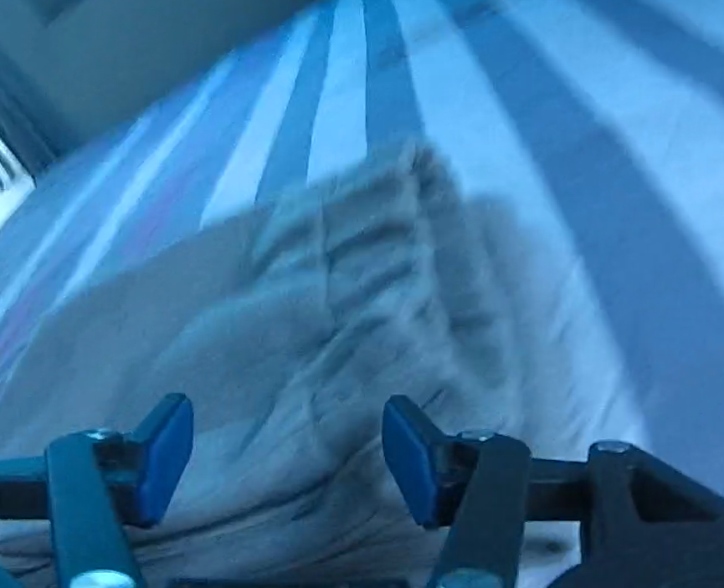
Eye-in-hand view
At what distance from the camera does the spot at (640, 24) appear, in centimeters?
Looks like 39.2 centimeters.
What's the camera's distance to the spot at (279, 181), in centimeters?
Its depth is about 51.2 centimeters.
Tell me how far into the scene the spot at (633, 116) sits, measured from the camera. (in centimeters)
It's roughly 31.6 centimeters from the lens.
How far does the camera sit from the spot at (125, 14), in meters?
The spot at (125, 14) sits about 1.802 meters away.
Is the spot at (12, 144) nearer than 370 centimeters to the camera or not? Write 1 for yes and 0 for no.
1
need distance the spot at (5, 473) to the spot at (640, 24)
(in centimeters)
Looks like 46.1 centimeters.
